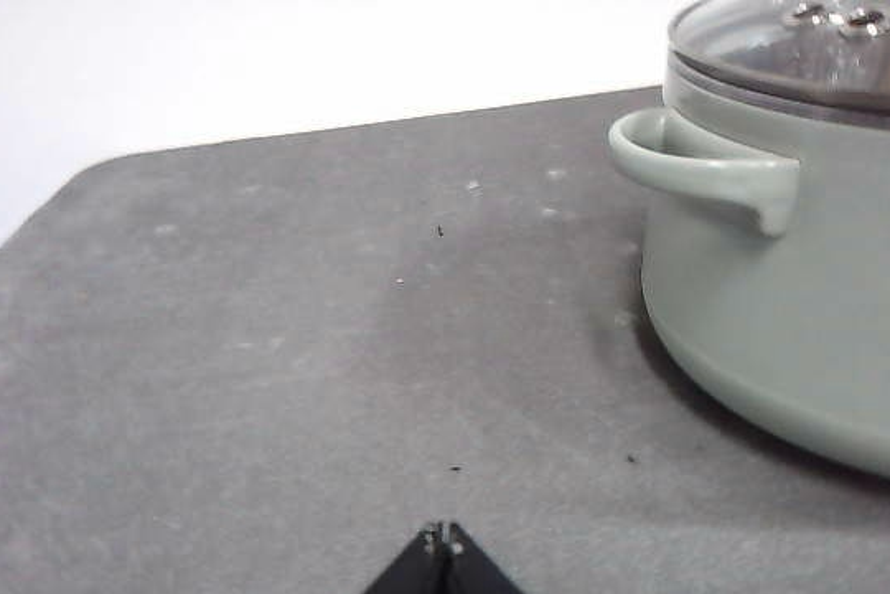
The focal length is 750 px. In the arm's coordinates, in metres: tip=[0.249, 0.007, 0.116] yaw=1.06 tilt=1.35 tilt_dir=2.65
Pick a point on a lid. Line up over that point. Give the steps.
Lid: at (838, 66)
Spot straight below the gripper: below the picture
Offset right in the picture ≈ 0.187 m
Offset up in the picture ≈ 0.279 m
Picture right, in the arm's axes = (cos(yaw), sin(yaw)) = (cos(1.06), sin(1.06)) = (0.489, 0.872)
Picture up, in the arm's axes = (-sin(yaw), cos(yaw)) = (-0.872, 0.489)
Move = offset right × picture right + offset up × picture up = 0.187 × (0.489, 0.872) + 0.279 × (-0.872, 0.489) = (-0.152, 0.299) m
Goal = tip + move = (0.249, 0.007) + (-0.152, 0.299) = (0.097, 0.306) m
Length of the move = √((-0.152)² + 0.299²) = 0.335 m
Lined up to begin with (within 0.02 m)? 0.335 ≥ 0.02, so no
